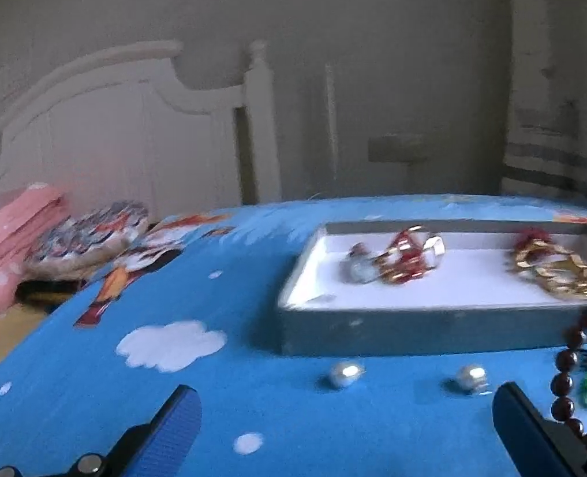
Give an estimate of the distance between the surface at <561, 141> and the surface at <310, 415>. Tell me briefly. Straight line: 822 mm.
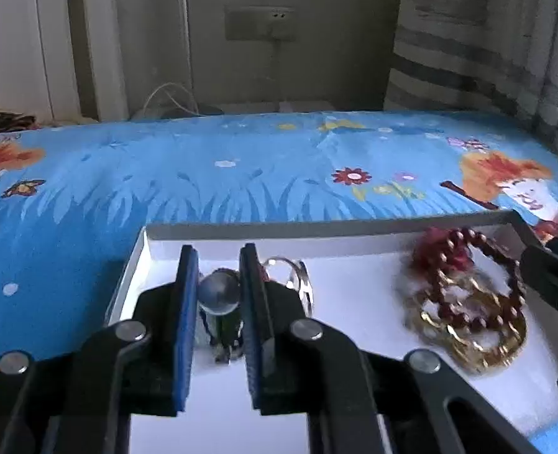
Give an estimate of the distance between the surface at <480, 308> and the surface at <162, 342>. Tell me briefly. Straight line: 217 mm.
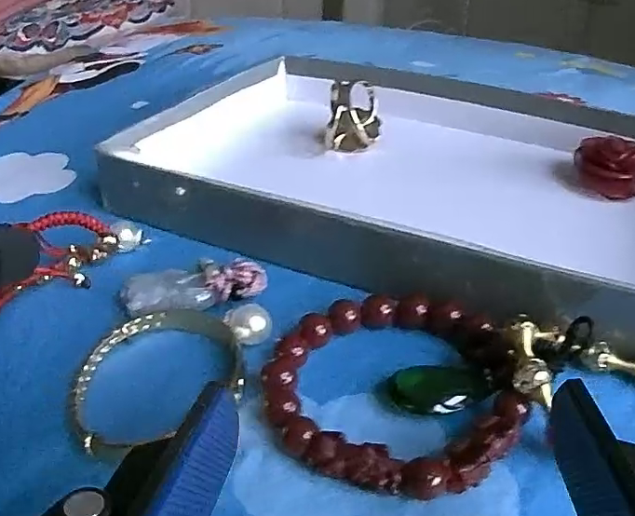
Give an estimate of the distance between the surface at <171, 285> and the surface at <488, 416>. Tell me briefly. Straight line: 118 mm.
